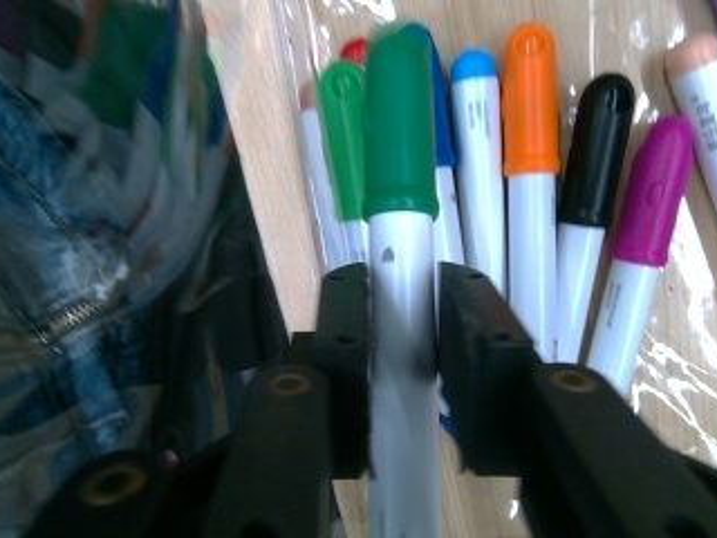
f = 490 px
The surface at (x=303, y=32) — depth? 167 mm or so.
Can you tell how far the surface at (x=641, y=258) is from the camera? It's 155 mm away.
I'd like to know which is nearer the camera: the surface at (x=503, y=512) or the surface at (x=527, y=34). The surface at (x=527, y=34), by the look of it.
